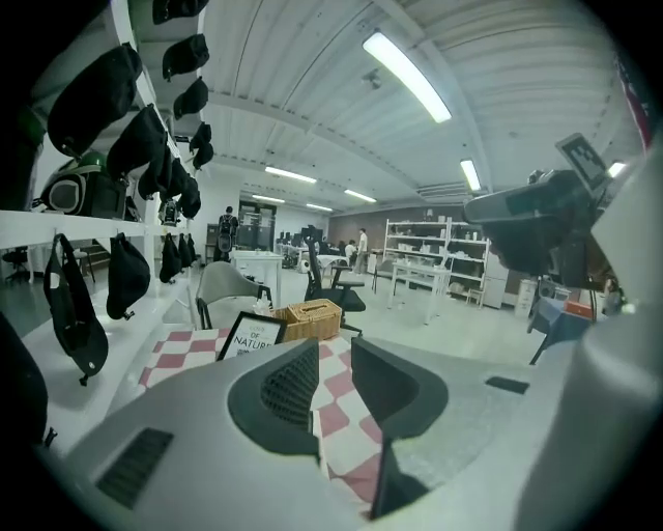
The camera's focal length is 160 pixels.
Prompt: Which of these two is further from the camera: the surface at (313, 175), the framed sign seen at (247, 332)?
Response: The surface at (313, 175)

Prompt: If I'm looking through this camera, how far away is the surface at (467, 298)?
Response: 2.93 metres

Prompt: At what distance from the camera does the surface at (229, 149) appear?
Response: 2.53 metres

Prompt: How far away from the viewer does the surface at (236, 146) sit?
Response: 2.45 metres

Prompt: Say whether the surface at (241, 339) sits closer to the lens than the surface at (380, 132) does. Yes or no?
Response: Yes

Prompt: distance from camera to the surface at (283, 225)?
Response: 4.88 metres

